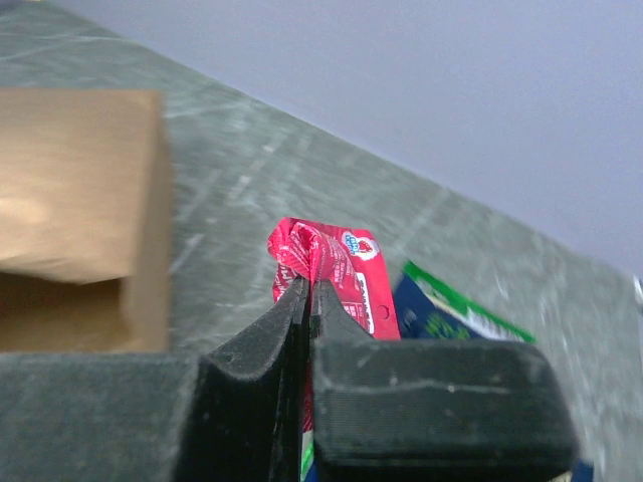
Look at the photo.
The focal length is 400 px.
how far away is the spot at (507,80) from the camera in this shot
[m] 0.487
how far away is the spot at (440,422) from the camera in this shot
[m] 0.030
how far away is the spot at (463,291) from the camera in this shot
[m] 0.534
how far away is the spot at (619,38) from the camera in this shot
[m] 0.410
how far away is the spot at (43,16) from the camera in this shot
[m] 0.656
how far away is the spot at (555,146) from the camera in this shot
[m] 0.523
